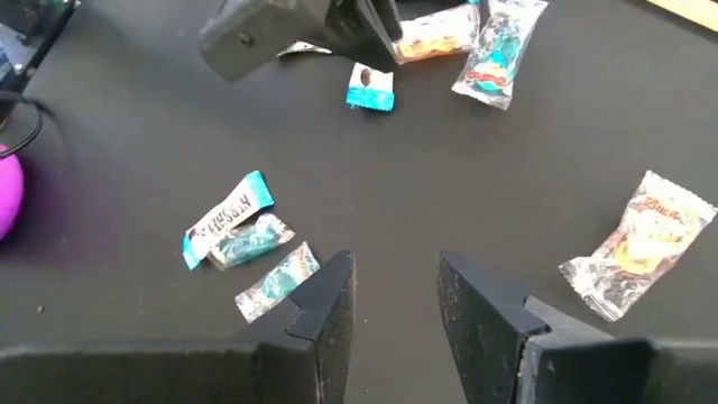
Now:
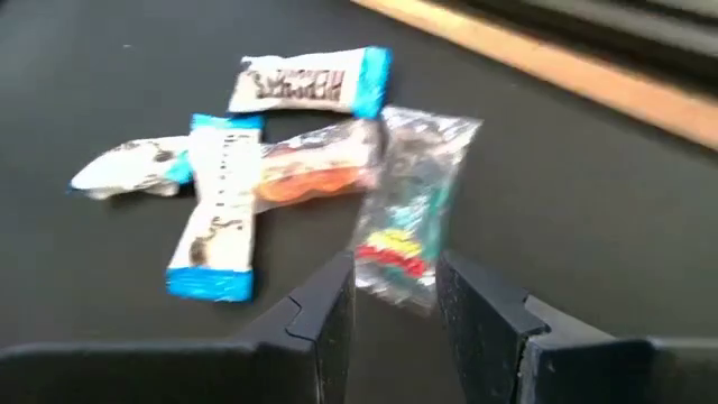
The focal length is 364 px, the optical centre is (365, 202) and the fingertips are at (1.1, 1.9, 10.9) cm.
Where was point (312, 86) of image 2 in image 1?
out of view
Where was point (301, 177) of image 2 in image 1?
[427, 43]
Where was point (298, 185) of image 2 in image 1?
[425, 48]
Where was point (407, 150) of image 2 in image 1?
[500, 21]
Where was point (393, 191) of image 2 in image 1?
[490, 45]
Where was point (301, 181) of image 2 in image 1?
[427, 45]
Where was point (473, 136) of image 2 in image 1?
[545, 9]
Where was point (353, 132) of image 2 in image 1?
[463, 13]
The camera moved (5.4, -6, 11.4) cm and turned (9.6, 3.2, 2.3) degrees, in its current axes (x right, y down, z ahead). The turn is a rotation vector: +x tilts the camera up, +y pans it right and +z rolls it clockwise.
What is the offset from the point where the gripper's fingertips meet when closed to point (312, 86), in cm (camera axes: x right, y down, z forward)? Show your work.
Match in image 1: out of view, so can't triangulate
Depth by eye ≈ 16.9 cm
Right of the camera = (x − centre x) × depth ÷ focal length = (312 − 365) × 16.9 ÷ 364 = -2.5 cm
Down from the camera = (y − centre y) × depth ÷ focal length = (86 − 202) × 16.9 ÷ 364 = -5.4 cm
From the fingertips = (right, down, depth) − fingertips = (-2.5, -5.4, 16.9) − (1.1, 1.9, 10.9) = (-3.6, -7.3, 6.0) cm
Is that point where the fingertips would close? no
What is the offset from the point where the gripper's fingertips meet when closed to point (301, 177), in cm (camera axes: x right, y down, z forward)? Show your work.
Match in image 1: (427, 43)
Lens distortion: small
With the camera's turn undone = (427, 43) rotated by (-9.6, -3.2, -2.3) degrees = (399, 110)
Parallax in x = 399 − 301 = 98 px
Pixels from centre = 399 − 365 = 34 px
Depth = (focal length × move right − pixels from centre × move ahead) ÷ parallax = (364 × 5.4 − 34 × 11.4) ÷ 98 = (1965.6 − 387.6) ÷ 98 = 1578 ÷ 98 = 16.1 cm
Right of the camera = (x − centre x) × depth ÷ focal length = (301 − 365) × 16.1 ÷ 364 = -2.8 cm
Down from the camera = (y − centre y) × depth ÷ focal length = (177 − 202) × 16.1 ÷ 364 = -1.1 cm
From the fingertips = (right, down, depth) − fingertips = (-2.8, -1.1, 16.1) − (1.1, 1.9, 10.9) = (-3.9, -3.0, 5.2) cm
Is that point where the fingertips would close? no
